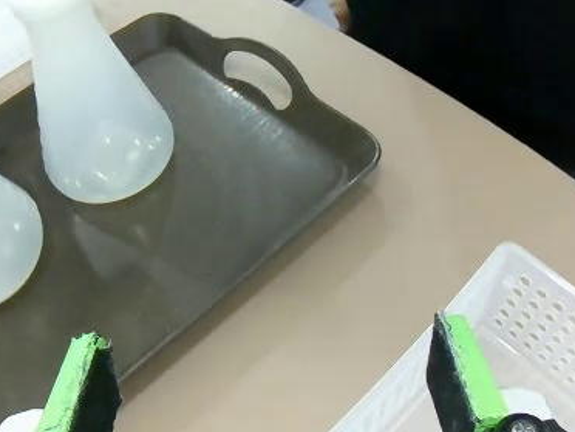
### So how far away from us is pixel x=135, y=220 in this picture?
About 15.9 in

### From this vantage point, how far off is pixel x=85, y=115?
About 14.0 in

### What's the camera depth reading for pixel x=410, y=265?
About 15.0 in

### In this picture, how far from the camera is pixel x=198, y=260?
About 15.0 in

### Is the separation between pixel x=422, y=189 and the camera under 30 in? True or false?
True

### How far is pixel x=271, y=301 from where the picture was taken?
About 14.5 in

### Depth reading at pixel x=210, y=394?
About 13.1 in

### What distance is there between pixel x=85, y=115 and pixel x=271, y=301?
About 6.9 in

